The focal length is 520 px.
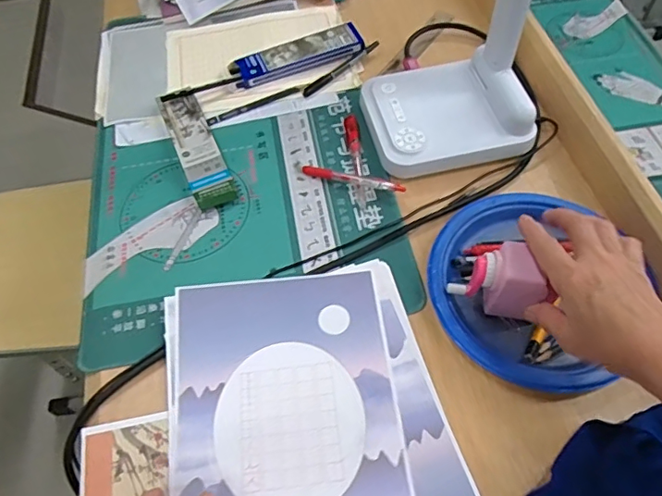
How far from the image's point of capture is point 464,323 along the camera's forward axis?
510 mm

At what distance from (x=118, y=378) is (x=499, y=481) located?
0.36 metres

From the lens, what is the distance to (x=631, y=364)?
1.185 ft

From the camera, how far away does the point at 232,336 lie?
20.21 inches

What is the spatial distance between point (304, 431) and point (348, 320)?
11.3 cm

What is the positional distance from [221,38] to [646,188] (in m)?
0.60

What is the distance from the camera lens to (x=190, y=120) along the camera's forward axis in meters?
0.66

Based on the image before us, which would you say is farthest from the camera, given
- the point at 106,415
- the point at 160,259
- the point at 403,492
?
the point at 160,259

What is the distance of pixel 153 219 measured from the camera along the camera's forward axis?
0.60 metres

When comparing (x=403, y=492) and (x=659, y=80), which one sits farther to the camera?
(x=659, y=80)

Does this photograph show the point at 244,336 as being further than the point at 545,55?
No

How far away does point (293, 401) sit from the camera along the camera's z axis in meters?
0.48

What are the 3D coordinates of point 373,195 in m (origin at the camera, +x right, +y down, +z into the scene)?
(0.048, -0.060, 0.602)

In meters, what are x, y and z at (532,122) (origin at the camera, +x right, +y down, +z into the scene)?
(0.229, -0.143, 0.597)

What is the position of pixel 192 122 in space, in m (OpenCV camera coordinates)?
(-0.173, -0.157, 0.657)

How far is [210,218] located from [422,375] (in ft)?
0.96

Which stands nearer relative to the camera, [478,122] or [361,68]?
[478,122]

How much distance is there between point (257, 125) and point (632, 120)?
698 mm

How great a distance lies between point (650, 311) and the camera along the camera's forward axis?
0.38m

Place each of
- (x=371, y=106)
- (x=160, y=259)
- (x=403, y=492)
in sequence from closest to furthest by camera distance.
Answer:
(x=403, y=492)
(x=160, y=259)
(x=371, y=106)

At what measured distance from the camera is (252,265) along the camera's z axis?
1.851 feet

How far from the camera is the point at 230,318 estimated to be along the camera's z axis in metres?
0.52

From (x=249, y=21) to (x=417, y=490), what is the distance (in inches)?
26.79
